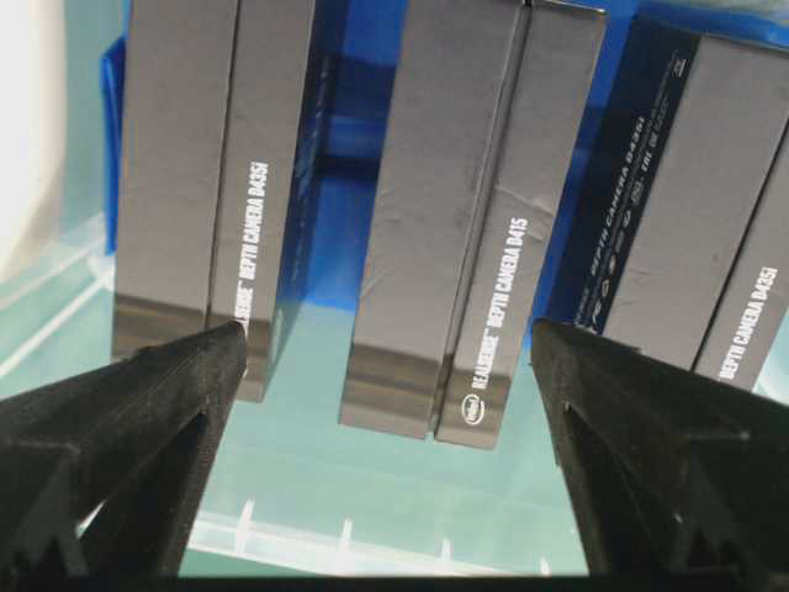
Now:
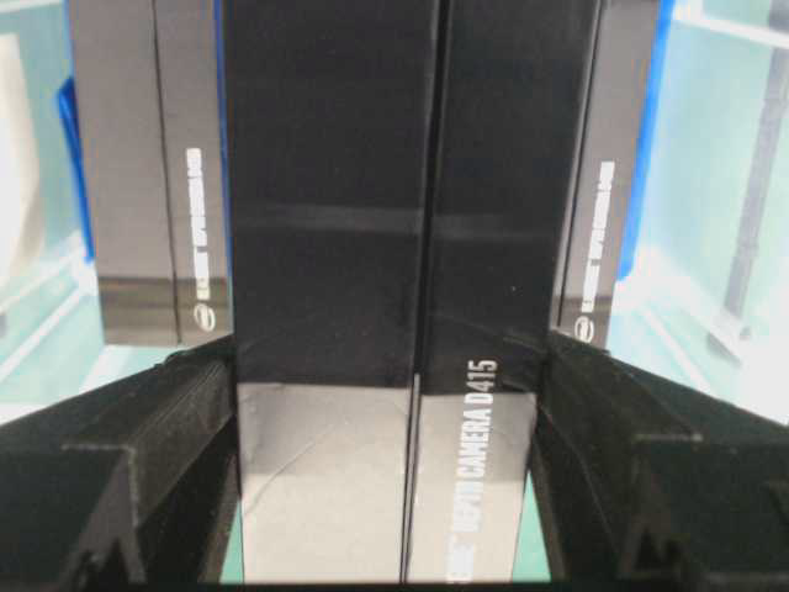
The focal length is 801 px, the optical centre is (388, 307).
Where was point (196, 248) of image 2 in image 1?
[241, 281]
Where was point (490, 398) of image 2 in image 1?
moved
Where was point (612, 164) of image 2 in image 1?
[774, 271]
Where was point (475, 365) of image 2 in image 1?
moved
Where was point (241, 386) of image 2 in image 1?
moved
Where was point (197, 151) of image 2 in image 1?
[264, 166]
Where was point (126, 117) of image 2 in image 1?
[182, 110]
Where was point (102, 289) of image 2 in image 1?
[118, 308]
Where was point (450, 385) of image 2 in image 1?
moved
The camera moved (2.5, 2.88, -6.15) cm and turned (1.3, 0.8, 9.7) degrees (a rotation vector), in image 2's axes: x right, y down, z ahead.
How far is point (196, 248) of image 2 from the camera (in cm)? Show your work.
Match in image 1: (241, 281)
Lens distortion: small
With the camera's turn undone = (241, 281) rotated by (-1.3, -0.8, -9.7) degrees = (229, 325)
Disparity in y = 325 - 248 = 77 px
Pixels from centre = 325 - 307 = 18 px
Depth = (focal length * move down - pixels from centre * move ahead) / disparity = (801 * 2.88 - 18 * (-6.15)) / 77 = (2306.88 - (-110.7)) / 77 = 2417.58 / 77 = 31.4 cm
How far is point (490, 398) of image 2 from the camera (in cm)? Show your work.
Match in image 1: it moved, so can't triangulate
Depth: about 13.6 cm
